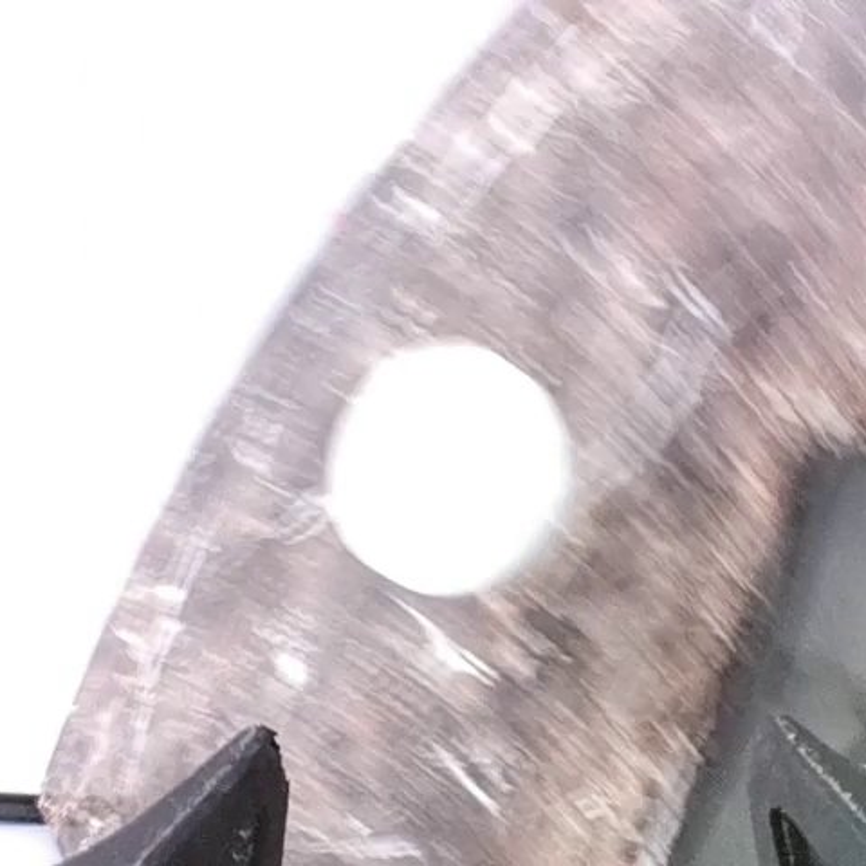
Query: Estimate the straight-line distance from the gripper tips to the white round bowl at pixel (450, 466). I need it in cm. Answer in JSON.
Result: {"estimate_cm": 21}
